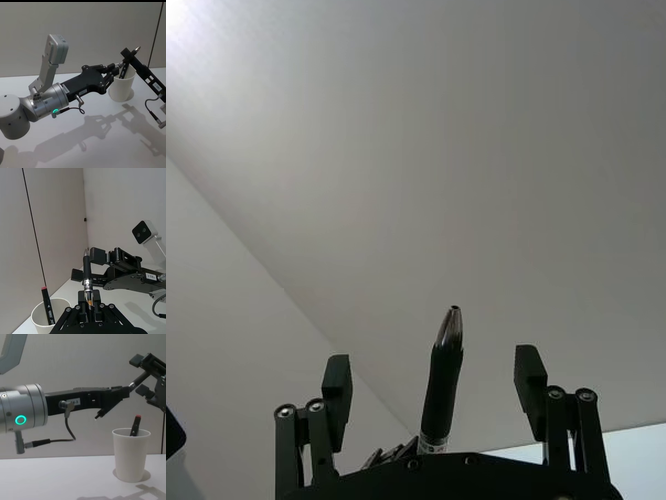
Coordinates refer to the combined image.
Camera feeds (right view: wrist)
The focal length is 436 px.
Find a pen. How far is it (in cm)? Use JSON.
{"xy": [443, 372], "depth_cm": 16.2}
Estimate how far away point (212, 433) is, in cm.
73.3
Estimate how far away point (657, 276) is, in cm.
37.2
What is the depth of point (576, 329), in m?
0.462
